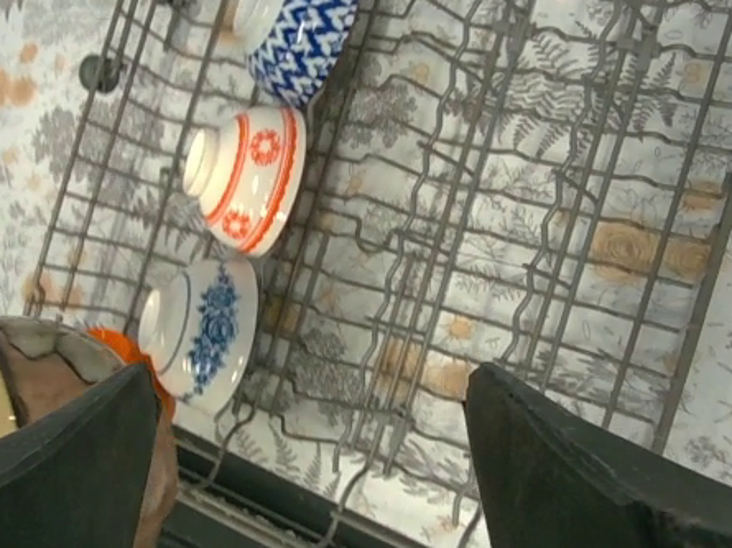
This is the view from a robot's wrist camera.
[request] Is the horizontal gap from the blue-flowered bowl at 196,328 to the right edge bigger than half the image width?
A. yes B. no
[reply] A
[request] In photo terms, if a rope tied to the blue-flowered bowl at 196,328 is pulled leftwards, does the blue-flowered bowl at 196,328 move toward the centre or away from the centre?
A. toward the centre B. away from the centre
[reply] B
